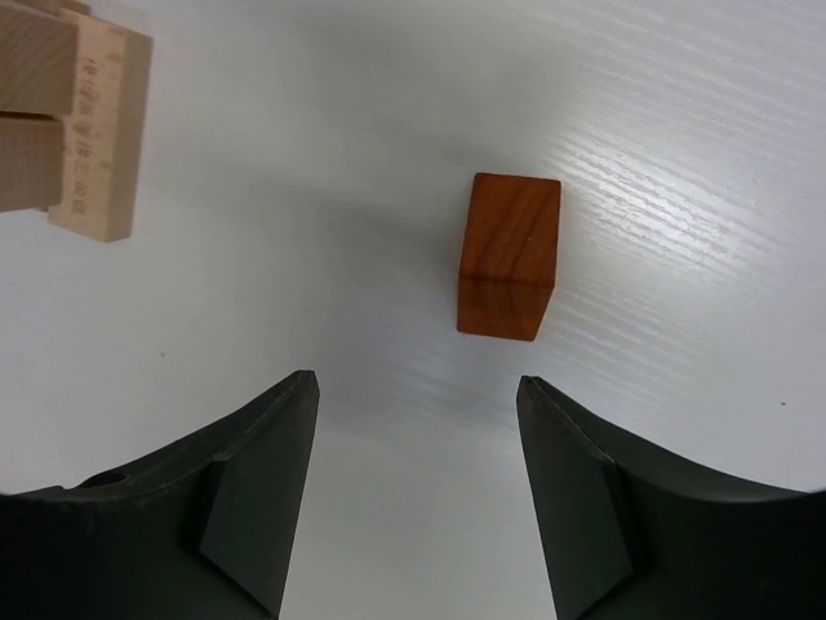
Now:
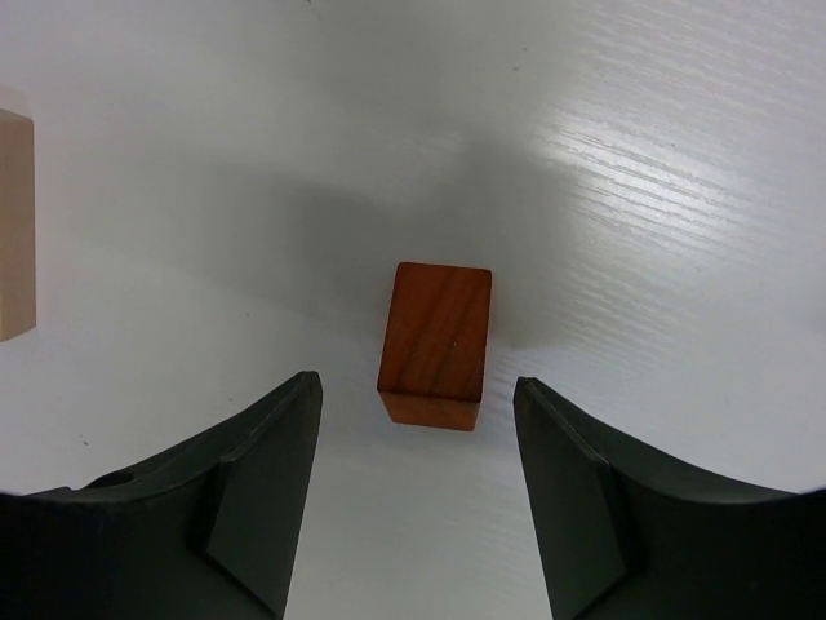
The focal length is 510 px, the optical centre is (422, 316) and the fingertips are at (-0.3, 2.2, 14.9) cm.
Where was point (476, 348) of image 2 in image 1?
[549, 242]
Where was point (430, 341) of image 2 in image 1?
[506, 237]
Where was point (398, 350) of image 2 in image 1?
[477, 243]
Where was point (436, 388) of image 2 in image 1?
[513, 274]
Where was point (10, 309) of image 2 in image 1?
[114, 211]
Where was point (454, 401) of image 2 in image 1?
[530, 287]
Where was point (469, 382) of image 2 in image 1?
[543, 271]
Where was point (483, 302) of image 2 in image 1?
[554, 206]
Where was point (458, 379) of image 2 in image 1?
[534, 267]
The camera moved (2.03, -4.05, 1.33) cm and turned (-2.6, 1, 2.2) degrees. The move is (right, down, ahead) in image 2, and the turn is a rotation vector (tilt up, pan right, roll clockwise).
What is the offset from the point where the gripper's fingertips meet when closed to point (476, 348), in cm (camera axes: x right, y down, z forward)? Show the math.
Match in image 1: (549, 242)
Lens distortion: small
Without the rotation = (549, 242) rotated by (2.6, -1, -2.2) degrees = (537, 214)
Disparity in y = 214 − 348 = -134 px
Pixels from centre = 214 − 316 = -102 px
Depth = (focal length × move down − pixels from centre × move ahead) ÷ disparity = (510 × (-4.05) − (-102) × 1.33) ÷ (-134) = (-2065.5 − (-135.66)) ÷ (-134) = -1929.84 ÷ (-134) = 14.4 cm
Right of the camera = (x − centre x) × depth ÷ focal length = (476 − 422) × 14.4 ÷ 510 = 1.5 cm
Down from the camera = (y − centre y) × depth ÷ focal length = (348 − 316) × 14.4 ÷ 510 = 0.9 cm
From the fingertips = (right, down, depth) − fingertips = (1.5, 0.9, 14.4) − (-0.3, 2.2, 14.9) = (1.8, -1.3, -0.5) cm
Would the fingertips close on that exact spot? maybe
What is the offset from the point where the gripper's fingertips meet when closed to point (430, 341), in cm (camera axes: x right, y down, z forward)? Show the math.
Match in image 1: (506, 237)
Lens distortion: small
Without the rotation = (506, 237) rotated by (2.6, -1, -2.2) degrees = (494, 210)
Disparity in y = 210 − 341 = -131 px
Pixels from centre = 210 − 316 = -106 px
Depth = (focal length × move down − pixels from centre × move ahead) ÷ disparity = (510 × (-4.05) − (-106) × 1.33) ÷ (-131) = (-2065.5 − (-140.98)) ÷ (-131) = -1924.52 ÷ (-131) = 14.7 cm
Right of the camera = (x − centre x) × depth ÷ focal length = (430 − 422) × 14.7 ÷ 510 = 0.2 cm
Down from the camera = (y − centre y) × depth ÷ focal length = (341 − 316) × 14.7 ÷ 510 = 0.7 cm
From the fingertips = (right, down, depth) − fingertips = (0.2, 0.7, 14.7) − (-0.3, 2.2, 14.9) = (0.5, -1.5, -0.2) cm
Would the fingertips close on that exact spot? maybe
